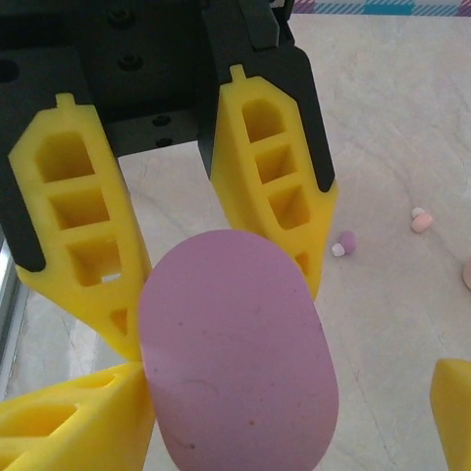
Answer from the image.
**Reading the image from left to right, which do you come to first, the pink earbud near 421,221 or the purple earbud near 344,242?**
the purple earbud

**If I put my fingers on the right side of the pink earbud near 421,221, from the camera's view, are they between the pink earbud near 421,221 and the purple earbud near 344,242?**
no

